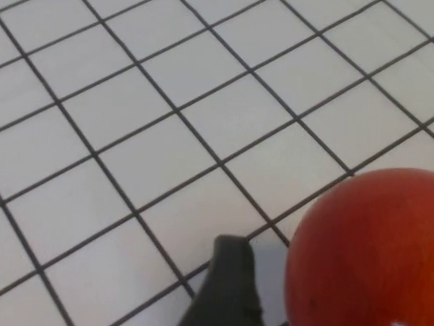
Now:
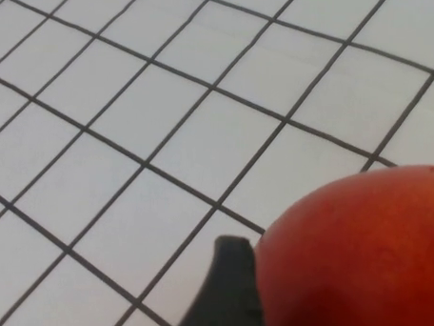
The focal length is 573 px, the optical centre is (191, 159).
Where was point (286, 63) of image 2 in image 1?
[433, 81]
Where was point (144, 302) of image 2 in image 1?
[274, 225]
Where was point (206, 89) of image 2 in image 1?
[358, 76]
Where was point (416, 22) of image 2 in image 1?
out of view
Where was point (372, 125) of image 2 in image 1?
out of view
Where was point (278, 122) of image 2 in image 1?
[414, 126]
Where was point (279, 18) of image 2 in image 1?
out of view
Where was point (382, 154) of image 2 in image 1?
out of view
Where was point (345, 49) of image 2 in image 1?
out of view
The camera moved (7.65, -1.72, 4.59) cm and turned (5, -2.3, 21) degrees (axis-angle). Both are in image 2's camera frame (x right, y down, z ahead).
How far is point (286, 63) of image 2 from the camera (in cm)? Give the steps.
Match in image 1: (433, 81)
Lens distortion: small
With the camera's turn undone = (433, 81) rotated by (-5, 2.3, -21) degrees = (421, 44)
Disparity in x = 421 - 286 = 135 px
Pixels from centre = 421 - 191 = 230 px
Depth = (focal length * move right - pixels from centre * move ahead) / disparity = (573 * 7.65 - 230 * 4.59) / 135 = (4383.45 - 1055.7) / 135 = 3327.75 / 135 = 24.6 cm
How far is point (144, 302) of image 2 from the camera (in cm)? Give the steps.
Match in image 1: (274, 225)
Lens distortion: small
With the camera's turn undone = (274, 225) rotated by (-5, 2.3, -21) degrees = (326, 237)
Disparity in x = 326 - 144 = 182 px
Pixels from centre = 326 - 191 = 135 px
Depth = (focal length * move right - pixels from centre * move ahead) / disparity = (573 * 7.65 - 135 * 4.59) / 182 = (4383.45 - 619.65) / 182 = 3763.8 / 182 = 20.7 cm
